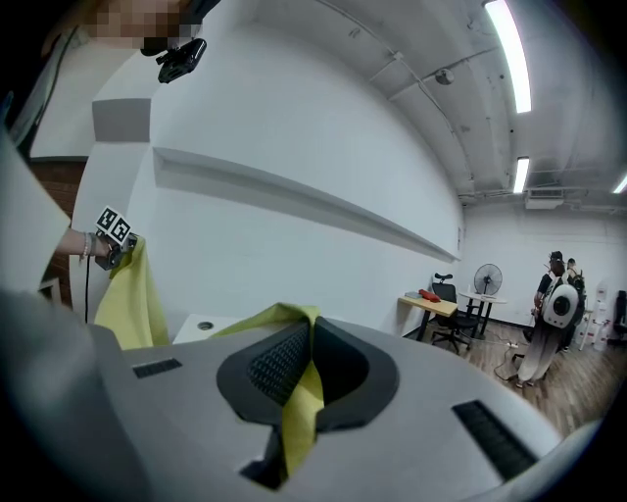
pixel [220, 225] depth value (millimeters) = 719
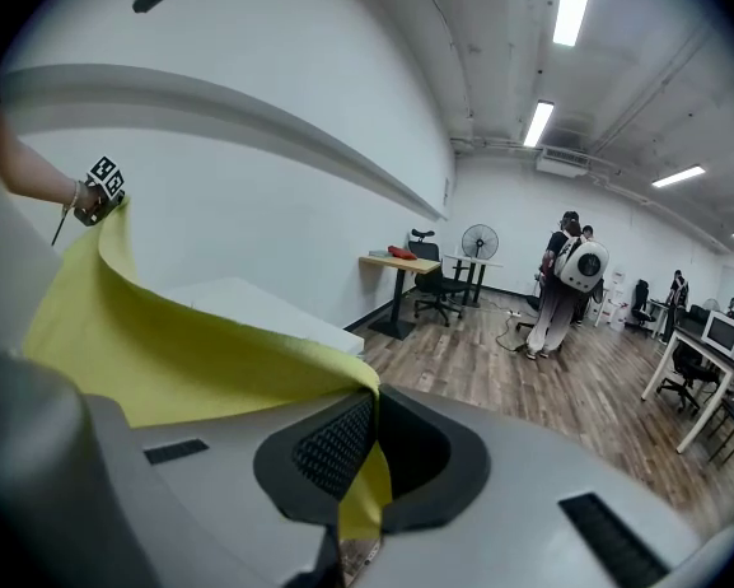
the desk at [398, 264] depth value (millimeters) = 1524
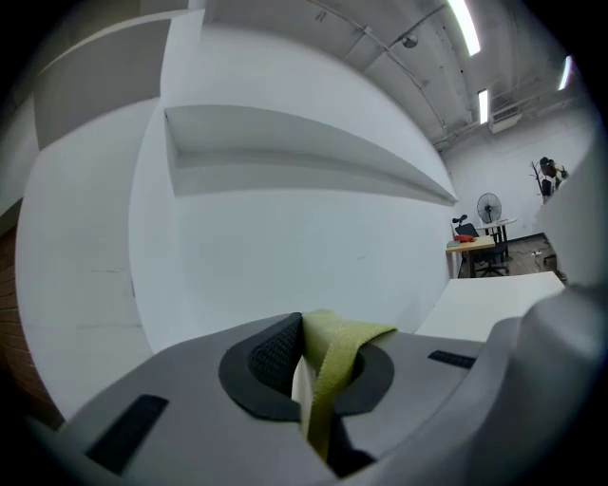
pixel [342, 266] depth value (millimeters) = 495
